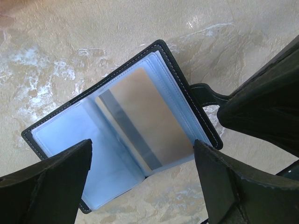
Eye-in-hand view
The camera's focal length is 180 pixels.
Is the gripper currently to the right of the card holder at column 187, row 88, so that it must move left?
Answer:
no
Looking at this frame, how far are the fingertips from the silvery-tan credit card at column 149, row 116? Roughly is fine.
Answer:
2 centimeters
